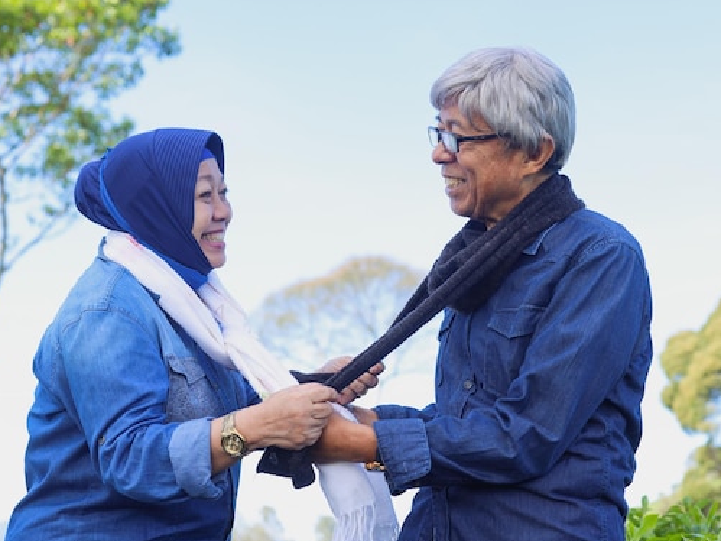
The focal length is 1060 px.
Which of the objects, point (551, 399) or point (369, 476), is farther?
point (369, 476)

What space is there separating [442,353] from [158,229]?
888mm

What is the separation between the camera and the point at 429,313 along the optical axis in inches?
117

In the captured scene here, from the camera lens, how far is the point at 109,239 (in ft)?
9.85

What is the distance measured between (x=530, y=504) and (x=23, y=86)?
15.1 m

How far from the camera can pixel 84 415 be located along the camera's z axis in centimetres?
263

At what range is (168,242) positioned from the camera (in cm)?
297

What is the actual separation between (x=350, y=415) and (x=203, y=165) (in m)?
0.84

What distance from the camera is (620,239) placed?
2.73 meters

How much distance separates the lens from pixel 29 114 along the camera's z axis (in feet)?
53.7

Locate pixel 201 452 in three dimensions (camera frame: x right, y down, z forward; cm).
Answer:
(-38, 43, 252)

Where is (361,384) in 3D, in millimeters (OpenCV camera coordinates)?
(4, 358, 3339)

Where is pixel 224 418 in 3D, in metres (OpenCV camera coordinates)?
(-0.33, 0.36, 2.58)

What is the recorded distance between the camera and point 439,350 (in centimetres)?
311

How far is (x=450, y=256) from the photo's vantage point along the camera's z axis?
3.12 meters

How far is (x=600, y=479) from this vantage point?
104 inches

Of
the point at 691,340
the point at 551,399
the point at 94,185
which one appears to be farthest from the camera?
the point at 691,340

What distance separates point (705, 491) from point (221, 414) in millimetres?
20536

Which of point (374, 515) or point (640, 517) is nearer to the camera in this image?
point (374, 515)

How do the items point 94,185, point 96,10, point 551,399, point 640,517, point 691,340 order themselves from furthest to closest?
point 691,340 > point 96,10 > point 640,517 > point 94,185 > point 551,399

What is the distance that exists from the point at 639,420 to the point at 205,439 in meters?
1.12

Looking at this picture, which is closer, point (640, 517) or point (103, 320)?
point (103, 320)

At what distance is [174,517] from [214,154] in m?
1.09
